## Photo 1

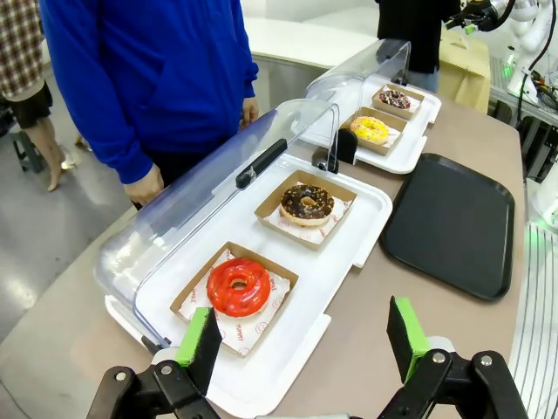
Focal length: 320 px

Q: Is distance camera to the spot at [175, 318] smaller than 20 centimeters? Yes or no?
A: no
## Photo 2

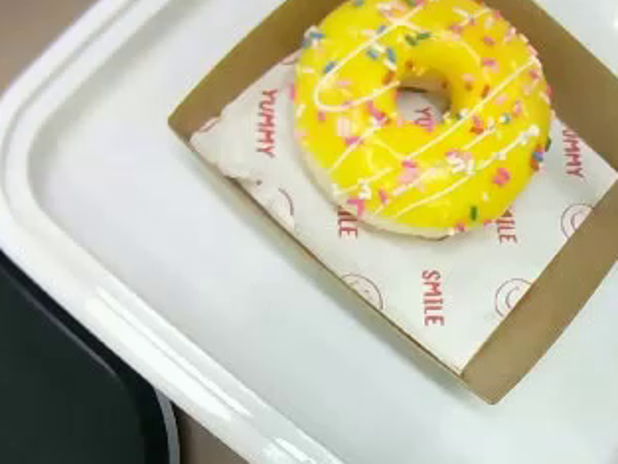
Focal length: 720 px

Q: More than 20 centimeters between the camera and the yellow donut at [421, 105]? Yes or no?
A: yes
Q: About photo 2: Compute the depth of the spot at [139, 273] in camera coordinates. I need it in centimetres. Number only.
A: 25
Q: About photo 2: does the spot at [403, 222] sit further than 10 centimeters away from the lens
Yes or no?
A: yes
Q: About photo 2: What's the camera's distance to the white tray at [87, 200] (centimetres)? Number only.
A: 25
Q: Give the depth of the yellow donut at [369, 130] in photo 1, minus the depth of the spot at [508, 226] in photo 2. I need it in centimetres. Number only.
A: 44
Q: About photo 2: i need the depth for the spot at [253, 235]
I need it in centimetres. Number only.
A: 26
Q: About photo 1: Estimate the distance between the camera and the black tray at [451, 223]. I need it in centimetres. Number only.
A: 56
